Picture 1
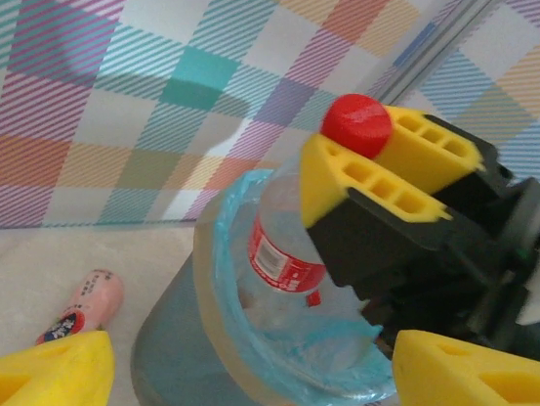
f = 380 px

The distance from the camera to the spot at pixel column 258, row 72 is 55 centimeters.
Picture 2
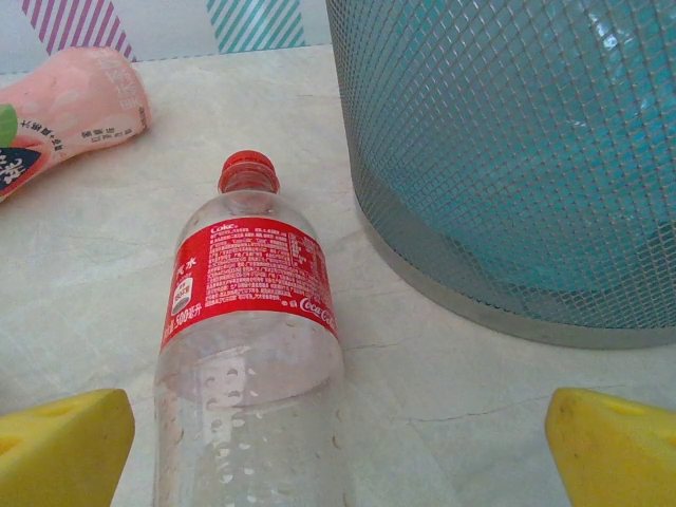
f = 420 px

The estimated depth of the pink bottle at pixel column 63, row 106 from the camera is 26 centimeters.
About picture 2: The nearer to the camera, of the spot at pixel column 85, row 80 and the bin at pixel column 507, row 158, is the bin at pixel column 507, row 158.
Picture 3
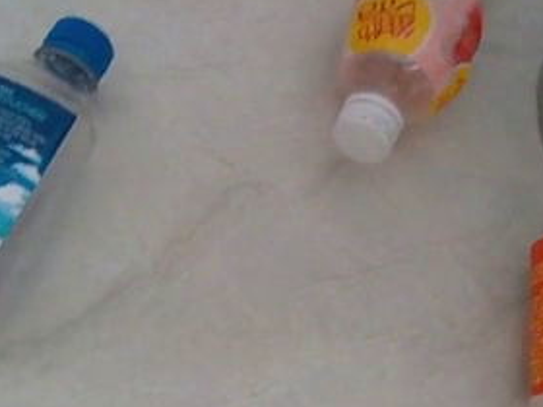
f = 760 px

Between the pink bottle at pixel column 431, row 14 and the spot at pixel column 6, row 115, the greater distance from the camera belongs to the pink bottle at pixel column 431, row 14.
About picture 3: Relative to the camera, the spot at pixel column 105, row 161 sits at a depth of 37 centimeters.
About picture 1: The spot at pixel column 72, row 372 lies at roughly 7 centimeters from the camera.
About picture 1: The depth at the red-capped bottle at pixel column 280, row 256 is 23 centimeters.
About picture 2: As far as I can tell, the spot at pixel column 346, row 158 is 27 centimeters from the camera.
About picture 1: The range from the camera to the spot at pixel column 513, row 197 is 17 centimeters.
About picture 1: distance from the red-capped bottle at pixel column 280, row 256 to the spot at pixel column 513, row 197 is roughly 12 centimeters
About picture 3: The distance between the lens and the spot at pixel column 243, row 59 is 41 centimeters.
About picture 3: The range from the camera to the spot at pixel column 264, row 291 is 36 centimeters.
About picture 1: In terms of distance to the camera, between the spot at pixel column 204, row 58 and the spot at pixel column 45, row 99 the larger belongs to the spot at pixel column 204, row 58.
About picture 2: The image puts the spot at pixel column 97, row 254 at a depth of 23 centimeters.
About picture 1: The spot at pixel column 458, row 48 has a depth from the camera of 67 centimeters.
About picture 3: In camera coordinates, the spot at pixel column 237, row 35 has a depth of 42 centimeters.
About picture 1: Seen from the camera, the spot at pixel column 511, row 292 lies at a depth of 14 centimeters.
